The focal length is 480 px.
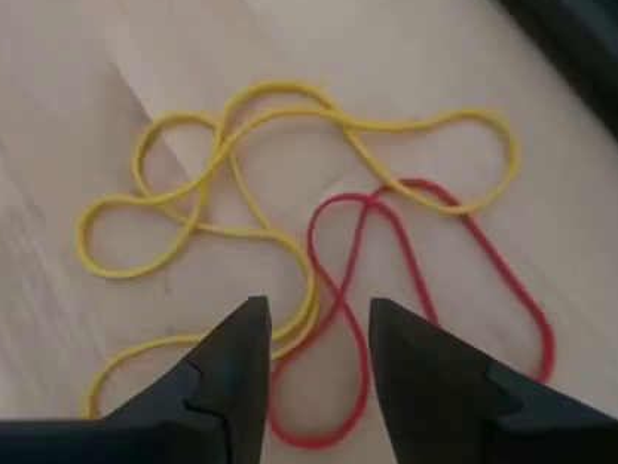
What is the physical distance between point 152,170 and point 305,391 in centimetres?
8.0

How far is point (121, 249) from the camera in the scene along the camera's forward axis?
14.1 cm

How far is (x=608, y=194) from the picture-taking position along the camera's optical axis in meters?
0.147

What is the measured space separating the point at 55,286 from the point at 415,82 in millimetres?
126

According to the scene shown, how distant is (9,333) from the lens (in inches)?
5.34

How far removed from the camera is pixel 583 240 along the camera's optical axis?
0.144 meters

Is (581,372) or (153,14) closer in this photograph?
(581,372)

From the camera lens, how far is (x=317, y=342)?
0.137 m

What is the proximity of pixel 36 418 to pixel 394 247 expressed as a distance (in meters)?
0.114

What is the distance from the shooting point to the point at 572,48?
14.8 cm

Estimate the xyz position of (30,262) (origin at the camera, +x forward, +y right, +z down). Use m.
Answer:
(0.140, -0.085, 0.009)

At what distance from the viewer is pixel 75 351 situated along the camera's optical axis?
13.5cm

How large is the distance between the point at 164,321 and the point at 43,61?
0.096 metres

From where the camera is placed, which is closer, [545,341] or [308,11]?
[545,341]

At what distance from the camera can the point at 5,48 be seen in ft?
0.508

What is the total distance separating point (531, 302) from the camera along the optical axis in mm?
140

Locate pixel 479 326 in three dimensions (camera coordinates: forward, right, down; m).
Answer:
(0.138, 0.047, 0.026)

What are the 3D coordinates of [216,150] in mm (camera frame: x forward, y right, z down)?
(147, -29, -25)

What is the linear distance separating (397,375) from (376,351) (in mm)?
11

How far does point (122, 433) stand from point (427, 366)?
0.053 m
